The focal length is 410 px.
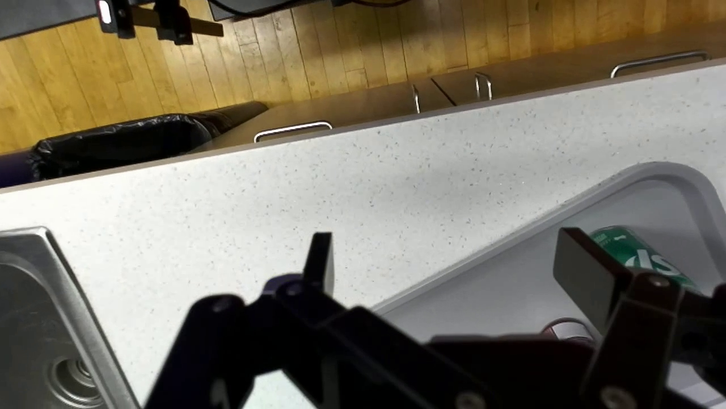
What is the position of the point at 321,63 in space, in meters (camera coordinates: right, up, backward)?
(-0.134, 0.398, -1.214)

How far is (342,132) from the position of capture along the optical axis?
402 millimetres

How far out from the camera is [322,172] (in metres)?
0.415

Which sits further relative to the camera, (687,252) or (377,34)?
(377,34)

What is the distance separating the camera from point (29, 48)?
1.272 metres

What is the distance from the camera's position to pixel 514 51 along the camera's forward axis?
1157 millimetres

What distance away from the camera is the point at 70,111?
133.5 centimetres

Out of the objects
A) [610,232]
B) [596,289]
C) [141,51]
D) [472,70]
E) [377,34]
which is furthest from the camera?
[141,51]

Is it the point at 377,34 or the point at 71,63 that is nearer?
the point at 377,34

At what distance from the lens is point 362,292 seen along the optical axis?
1.512ft

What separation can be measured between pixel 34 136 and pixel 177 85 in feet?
1.802

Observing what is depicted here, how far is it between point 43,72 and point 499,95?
55.90 inches

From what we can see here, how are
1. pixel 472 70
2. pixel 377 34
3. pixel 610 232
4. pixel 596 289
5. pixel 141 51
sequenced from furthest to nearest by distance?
pixel 141 51 > pixel 377 34 > pixel 472 70 > pixel 610 232 > pixel 596 289

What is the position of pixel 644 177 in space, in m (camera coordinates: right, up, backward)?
(0.251, 0.020, -0.376)

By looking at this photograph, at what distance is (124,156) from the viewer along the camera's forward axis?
82.4 cm

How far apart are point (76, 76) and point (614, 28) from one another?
1.584m

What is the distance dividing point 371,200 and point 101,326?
36.9 cm

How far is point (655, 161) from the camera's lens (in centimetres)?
38.8

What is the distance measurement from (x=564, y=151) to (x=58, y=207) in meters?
0.528

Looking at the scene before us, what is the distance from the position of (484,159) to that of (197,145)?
600 millimetres

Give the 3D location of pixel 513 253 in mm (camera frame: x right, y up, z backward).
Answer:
(151, -55, -428)

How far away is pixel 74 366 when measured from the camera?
737 millimetres

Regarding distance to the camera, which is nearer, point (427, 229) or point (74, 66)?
point (427, 229)
